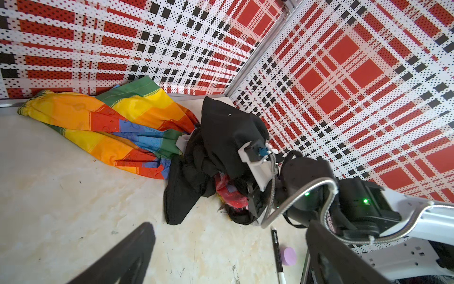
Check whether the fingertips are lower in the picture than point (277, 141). yep
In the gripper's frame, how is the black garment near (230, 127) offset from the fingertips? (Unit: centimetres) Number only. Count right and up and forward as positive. [0.6, -5.4, 28.3]
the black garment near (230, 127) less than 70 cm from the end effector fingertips yep
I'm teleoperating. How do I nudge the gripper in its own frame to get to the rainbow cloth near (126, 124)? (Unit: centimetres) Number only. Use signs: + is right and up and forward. [-25.2, -5.7, 31.1]
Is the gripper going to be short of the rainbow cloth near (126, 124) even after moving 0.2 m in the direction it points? yep
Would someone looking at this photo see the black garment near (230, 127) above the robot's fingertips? yep
